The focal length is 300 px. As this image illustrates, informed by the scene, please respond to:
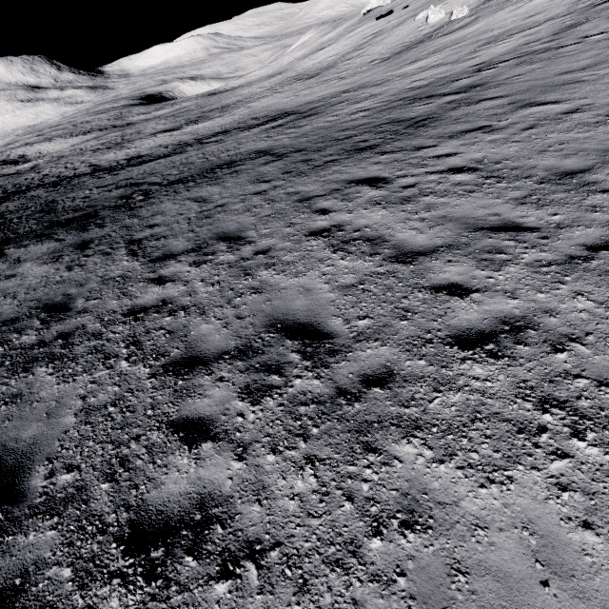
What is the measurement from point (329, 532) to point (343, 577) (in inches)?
12.1

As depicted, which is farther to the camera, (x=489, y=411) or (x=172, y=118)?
(x=172, y=118)

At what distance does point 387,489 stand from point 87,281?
317 inches

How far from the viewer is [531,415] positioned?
306 cm

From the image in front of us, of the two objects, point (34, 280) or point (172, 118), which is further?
point (172, 118)

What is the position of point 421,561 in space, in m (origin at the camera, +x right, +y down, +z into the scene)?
(0.92, 2.04, 2.41)

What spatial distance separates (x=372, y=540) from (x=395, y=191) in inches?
283

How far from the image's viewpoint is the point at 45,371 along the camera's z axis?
5074 mm

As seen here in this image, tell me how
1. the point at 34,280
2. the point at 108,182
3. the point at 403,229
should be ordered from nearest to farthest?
the point at 403,229 < the point at 34,280 < the point at 108,182

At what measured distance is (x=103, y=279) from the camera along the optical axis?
7406mm

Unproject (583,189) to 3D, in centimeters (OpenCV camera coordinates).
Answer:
(535, -219, 583)

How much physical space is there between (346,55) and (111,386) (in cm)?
5081

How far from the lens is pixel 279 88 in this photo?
41.1m

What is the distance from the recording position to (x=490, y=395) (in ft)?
10.8

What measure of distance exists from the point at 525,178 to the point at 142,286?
8710 millimetres

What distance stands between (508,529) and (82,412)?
5.07m

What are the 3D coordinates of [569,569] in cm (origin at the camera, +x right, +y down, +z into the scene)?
(194, 194, 223)

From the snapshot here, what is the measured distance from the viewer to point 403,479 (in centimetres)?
285

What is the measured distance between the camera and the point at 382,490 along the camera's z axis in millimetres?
2818

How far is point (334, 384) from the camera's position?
376cm

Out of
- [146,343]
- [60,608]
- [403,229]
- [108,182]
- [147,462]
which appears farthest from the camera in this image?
[108,182]

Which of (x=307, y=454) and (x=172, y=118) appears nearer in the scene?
(x=307, y=454)

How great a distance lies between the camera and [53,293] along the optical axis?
7.33m
